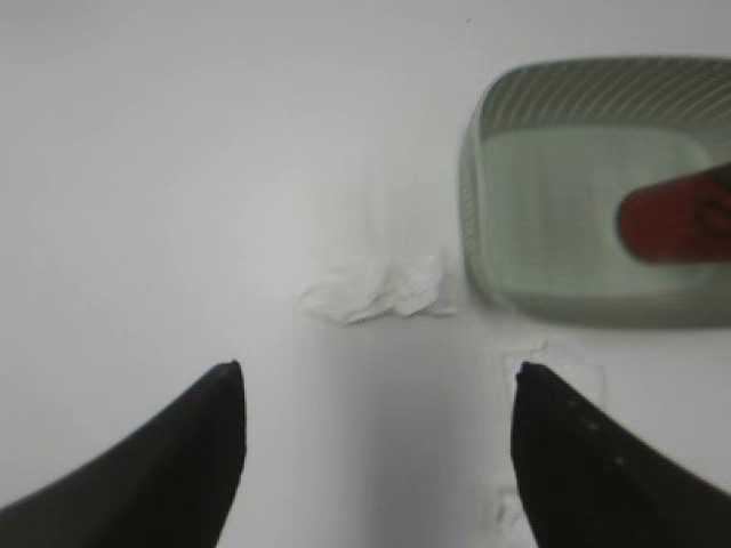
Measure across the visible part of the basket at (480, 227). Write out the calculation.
Real span ≈ 17.7 cm
Edges: (595, 58), (595, 327)
Apparent span = 327 − 58 = 269 px
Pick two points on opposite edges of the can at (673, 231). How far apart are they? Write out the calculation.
Real span ≈ 5.4 cm
Edges: (673, 179), (673, 262)
Apparent span = 262 − 179 = 83 px
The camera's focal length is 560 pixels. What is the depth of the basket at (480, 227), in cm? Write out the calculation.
Depth = focal length × real span / apparent span = 560 × 17.7 / 269 = 36.8 cm
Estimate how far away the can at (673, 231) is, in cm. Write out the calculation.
Depth = focal length × real span / apparent span = 560 × 5.4 / 83 = 36.4 cm
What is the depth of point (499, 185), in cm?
39.0
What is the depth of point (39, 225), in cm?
36.8
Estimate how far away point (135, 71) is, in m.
0.377
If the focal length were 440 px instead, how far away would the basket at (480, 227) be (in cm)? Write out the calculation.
Depth = focal length × real span / apparent span = 440 × 17.7 / 269 = 29.0 cm
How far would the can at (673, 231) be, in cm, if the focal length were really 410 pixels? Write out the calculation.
Depth = focal length × real span / apparent span = 410 × 5.4 / 83 = 26.7 cm
